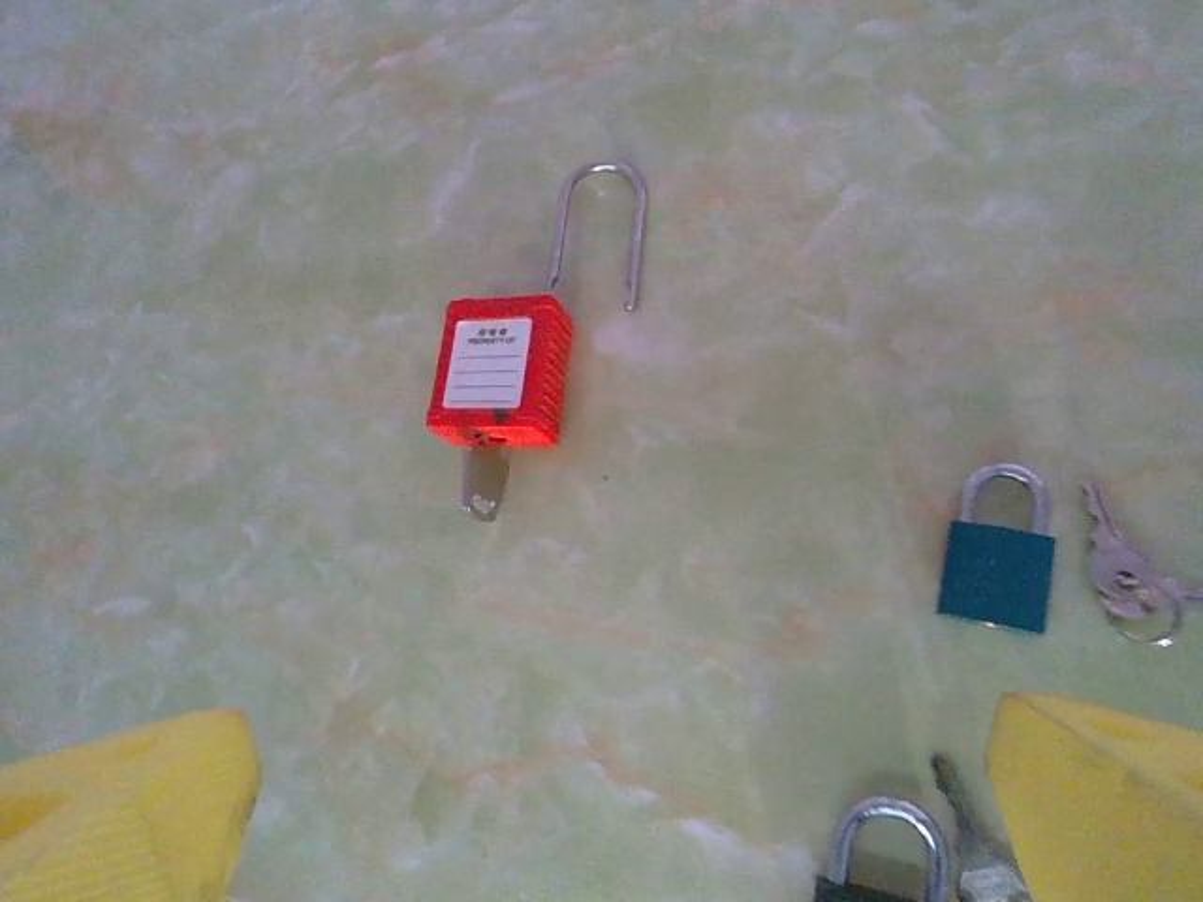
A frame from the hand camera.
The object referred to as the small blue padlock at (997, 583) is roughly 4.2 cm long.
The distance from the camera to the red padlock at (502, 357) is 23.0 cm.
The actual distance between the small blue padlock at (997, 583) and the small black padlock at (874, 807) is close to 6.3 cm.
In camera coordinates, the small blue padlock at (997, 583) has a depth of 17.9 cm.
